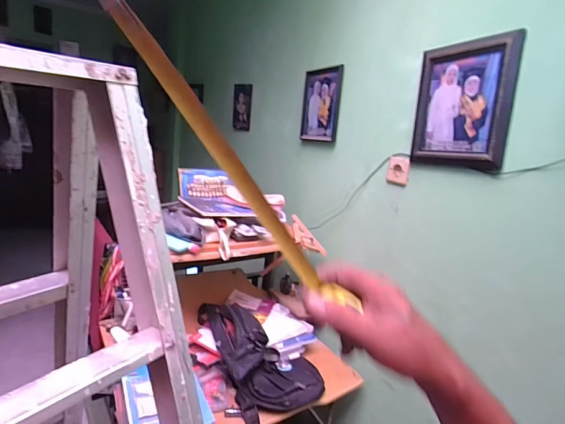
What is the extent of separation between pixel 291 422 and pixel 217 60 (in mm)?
2095

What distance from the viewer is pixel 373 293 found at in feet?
1.123

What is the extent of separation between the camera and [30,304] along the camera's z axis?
22.29 inches

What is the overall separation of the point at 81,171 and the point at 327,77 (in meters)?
1.068

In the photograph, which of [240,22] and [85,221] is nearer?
[85,221]

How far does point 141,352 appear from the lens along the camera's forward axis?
1.465 ft

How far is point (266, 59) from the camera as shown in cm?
178.8

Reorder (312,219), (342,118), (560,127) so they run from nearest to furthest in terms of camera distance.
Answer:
(560,127) → (342,118) → (312,219)

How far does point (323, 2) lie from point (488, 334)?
1.295m

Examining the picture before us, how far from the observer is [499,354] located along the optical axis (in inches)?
38.98

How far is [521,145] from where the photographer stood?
2.689 ft

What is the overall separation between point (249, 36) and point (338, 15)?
74.3 centimetres

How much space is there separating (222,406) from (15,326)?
1.997 m

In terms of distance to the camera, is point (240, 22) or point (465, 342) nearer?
point (465, 342)

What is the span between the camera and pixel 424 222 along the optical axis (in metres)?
1.126

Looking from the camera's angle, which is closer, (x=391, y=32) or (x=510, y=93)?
(x=510, y=93)

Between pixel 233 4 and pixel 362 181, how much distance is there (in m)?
1.499

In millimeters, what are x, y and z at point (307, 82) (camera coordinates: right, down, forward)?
(105, -533, 1473)

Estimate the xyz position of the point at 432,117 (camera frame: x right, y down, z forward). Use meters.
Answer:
(0.412, -0.260, 0.975)

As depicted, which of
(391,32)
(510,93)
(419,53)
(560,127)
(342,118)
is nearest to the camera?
(560,127)

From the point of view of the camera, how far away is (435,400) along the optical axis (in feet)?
1.092

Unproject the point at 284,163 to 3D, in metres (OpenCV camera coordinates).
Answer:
(0.009, -0.226, 1.646)

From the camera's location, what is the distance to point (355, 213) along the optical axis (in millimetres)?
1279
